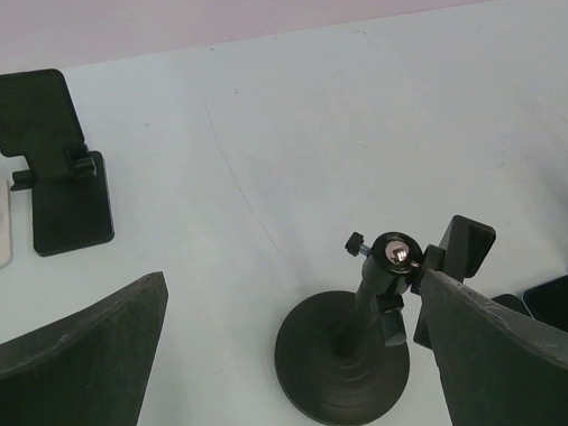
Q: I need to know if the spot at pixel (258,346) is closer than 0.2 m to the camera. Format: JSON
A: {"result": false}
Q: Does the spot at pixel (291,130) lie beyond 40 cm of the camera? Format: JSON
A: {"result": true}
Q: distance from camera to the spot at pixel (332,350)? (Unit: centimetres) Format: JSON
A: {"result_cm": 34.8}
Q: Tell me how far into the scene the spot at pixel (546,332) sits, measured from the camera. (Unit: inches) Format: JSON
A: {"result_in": 3.5}
